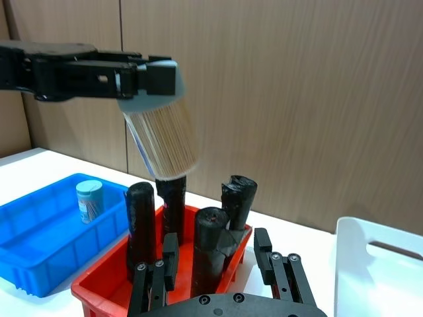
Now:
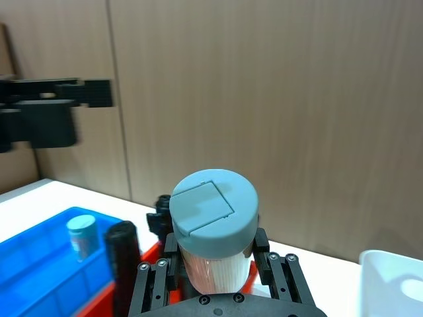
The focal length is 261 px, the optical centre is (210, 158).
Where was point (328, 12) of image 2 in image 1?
[328, 10]
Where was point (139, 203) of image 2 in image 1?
[136, 175]
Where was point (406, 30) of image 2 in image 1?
[391, 33]
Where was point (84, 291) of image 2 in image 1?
[95, 246]
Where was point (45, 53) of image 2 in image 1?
[46, 20]
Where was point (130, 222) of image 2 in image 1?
[147, 182]
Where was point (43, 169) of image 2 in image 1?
[36, 138]
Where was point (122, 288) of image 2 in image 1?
[137, 240]
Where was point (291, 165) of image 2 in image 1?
[282, 145]
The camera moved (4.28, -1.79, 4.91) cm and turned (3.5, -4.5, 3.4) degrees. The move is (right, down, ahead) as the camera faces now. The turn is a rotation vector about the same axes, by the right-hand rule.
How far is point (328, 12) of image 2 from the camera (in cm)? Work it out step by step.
In image 1: (328, 10)
Lens distortion: small
With the camera's turn undone = (328, 10) rotated by (-3.5, 4.5, -3.4) degrees = (340, 18)
Shift in x = 340 - 328 = 12 px
Pixels from centre = 340 - 210 = 130 px
Depth = (focal length * move right - pixels from centre * move ahead) / shift = (261 * 4.28 - 130 * 4.91) / 12 = (1117.08 - 638.3) / 12 = 478.78 / 12 = 39.9 cm
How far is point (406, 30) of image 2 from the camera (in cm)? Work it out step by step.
In image 1: (391, 33)
Lens distortion: small
With the camera's turn undone = (391, 33) rotated by (-3.5, 4.5, -3.4) degrees = (409, 34)
Shift in y = 34 - 30 = 4 px, too small to triangulate
Depth by eye ~ 35.8 cm
